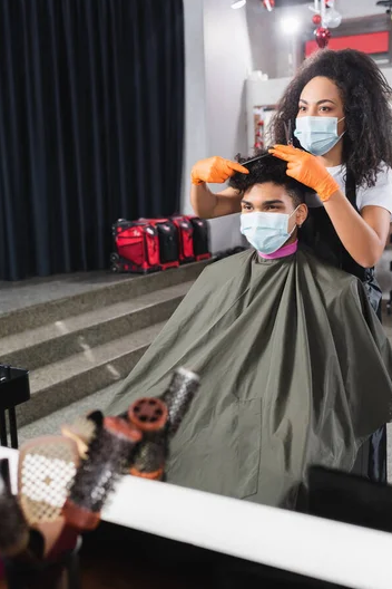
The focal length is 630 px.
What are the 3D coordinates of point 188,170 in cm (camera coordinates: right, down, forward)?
(-7, -118, 596)

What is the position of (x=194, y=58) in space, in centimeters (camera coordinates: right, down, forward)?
(-2, -215, 569)

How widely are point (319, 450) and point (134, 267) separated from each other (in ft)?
12.8

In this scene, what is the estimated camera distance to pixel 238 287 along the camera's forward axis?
157 cm

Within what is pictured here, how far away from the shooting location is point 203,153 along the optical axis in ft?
19.2

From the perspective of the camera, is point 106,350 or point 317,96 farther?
point 106,350

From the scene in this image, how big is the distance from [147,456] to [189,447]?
0.60 m

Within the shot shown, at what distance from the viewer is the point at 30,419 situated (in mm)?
3182

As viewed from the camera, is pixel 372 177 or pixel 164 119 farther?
pixel 164 119

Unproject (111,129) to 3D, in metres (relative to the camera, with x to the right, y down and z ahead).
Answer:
(-0.72, -1.40, 5.33)

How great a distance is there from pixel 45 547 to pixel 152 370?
92 centimetres

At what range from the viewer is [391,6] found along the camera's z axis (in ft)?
20.5

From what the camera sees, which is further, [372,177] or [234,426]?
[372,177]

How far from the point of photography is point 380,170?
1617mm

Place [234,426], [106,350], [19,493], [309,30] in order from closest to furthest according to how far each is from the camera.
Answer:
[19,493] → [234,426] → [106,350] → [309,30]

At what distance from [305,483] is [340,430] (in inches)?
8.1

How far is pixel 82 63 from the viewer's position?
198 inches

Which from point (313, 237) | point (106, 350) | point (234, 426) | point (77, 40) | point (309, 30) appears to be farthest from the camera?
point (309, 30)

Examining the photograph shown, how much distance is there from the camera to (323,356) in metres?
1.37

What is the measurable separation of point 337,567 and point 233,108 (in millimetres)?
5765

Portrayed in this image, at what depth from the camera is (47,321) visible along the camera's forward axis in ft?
12.9

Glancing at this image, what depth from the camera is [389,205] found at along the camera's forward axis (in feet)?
5.22

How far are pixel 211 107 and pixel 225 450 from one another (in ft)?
16.3
